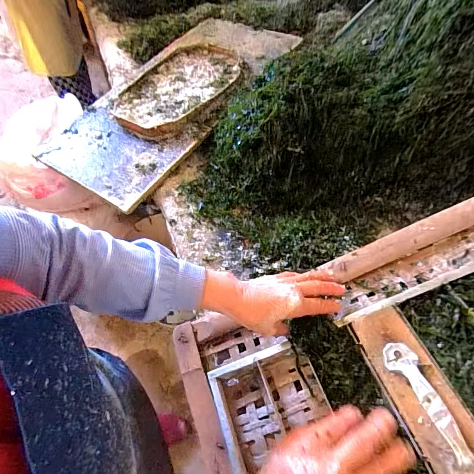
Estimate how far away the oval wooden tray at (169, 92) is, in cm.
82.4
